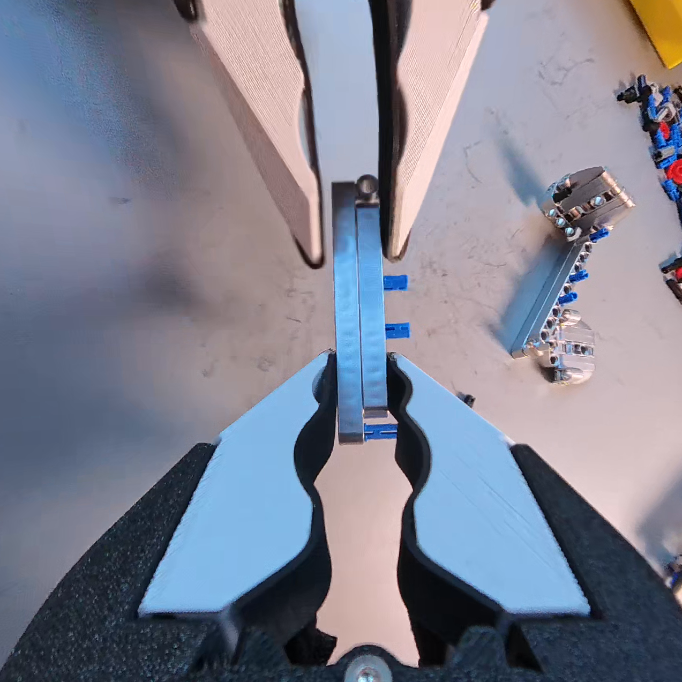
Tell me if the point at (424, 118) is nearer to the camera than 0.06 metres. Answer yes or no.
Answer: No.
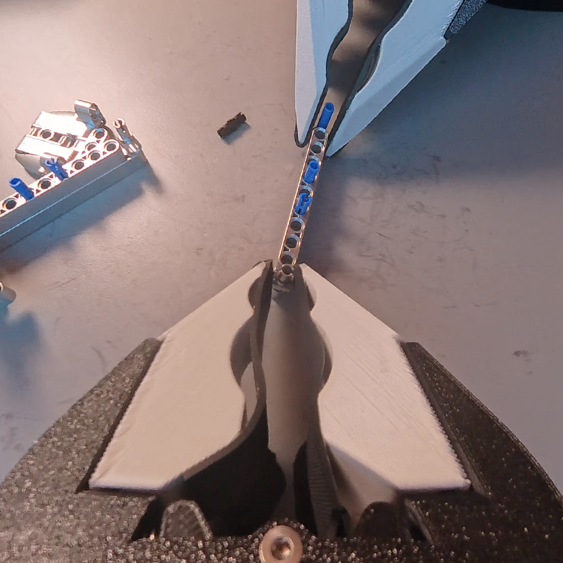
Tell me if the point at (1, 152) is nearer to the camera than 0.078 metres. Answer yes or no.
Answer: No.
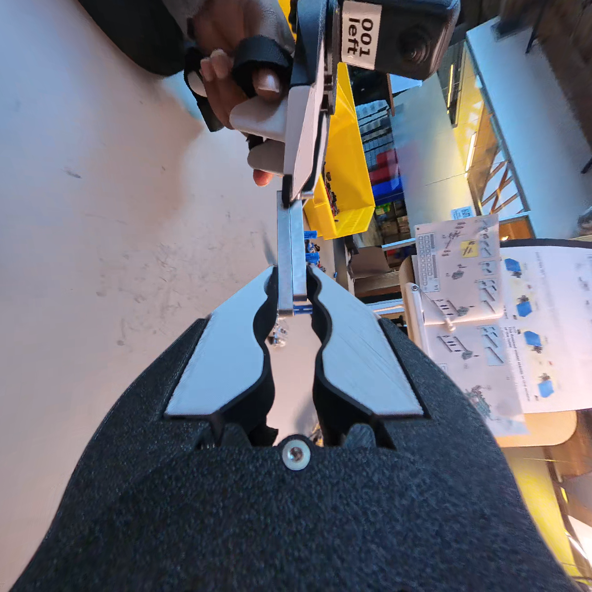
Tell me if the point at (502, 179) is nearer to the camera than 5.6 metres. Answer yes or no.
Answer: Yes.
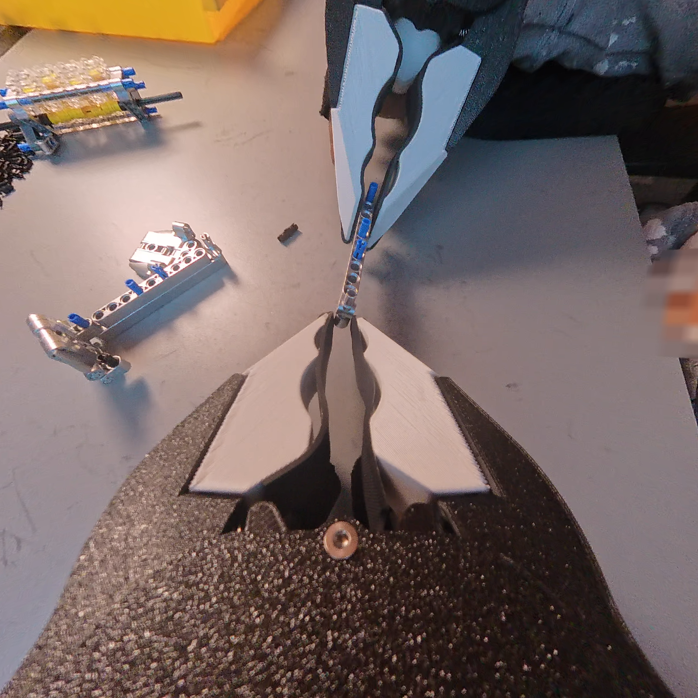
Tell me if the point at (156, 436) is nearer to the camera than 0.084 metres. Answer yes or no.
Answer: No.
